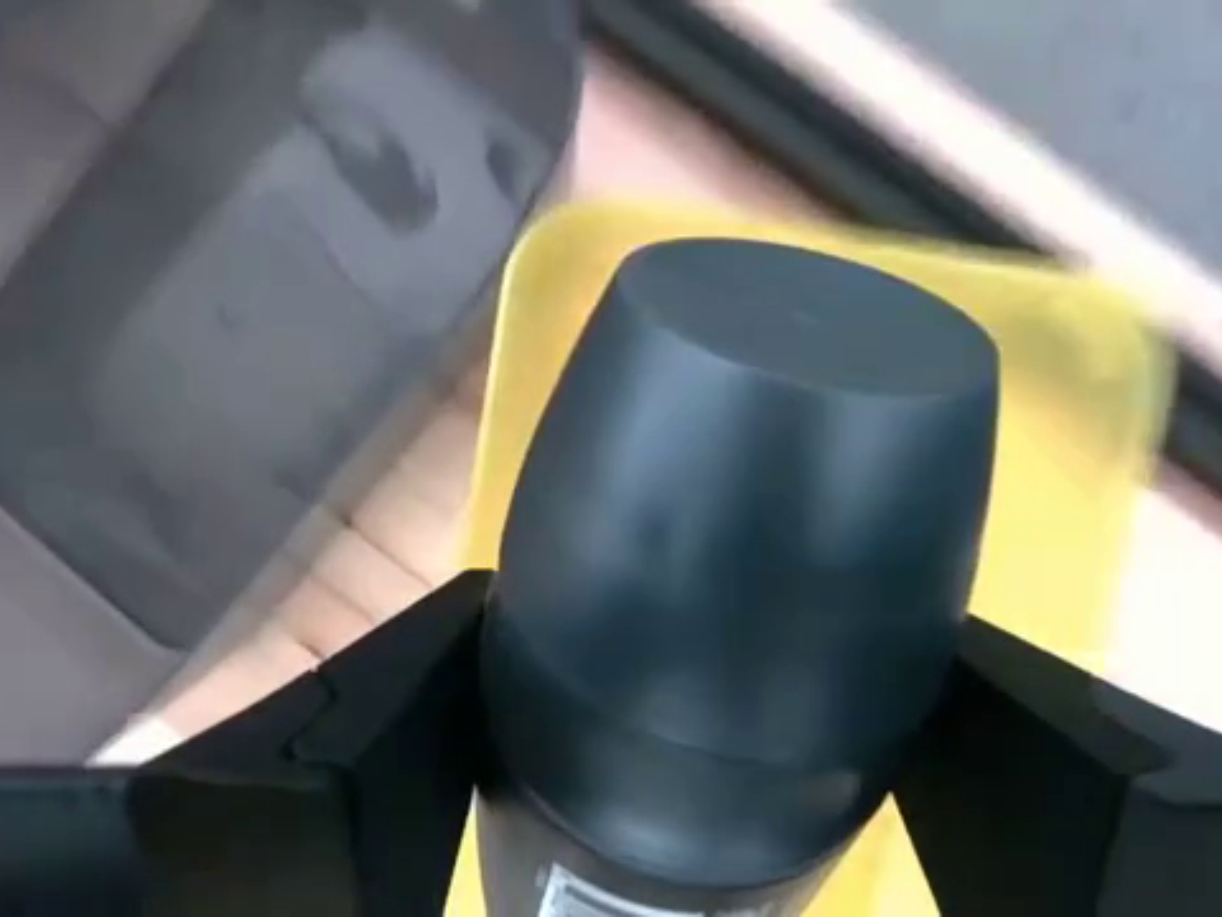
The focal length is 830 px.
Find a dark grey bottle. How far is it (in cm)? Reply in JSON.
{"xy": [739, 551], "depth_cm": 6.8}
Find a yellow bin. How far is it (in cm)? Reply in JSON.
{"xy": [1085, 360], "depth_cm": 16.1}
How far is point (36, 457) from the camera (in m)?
0.238
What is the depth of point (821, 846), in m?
0.077
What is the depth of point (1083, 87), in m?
1.046
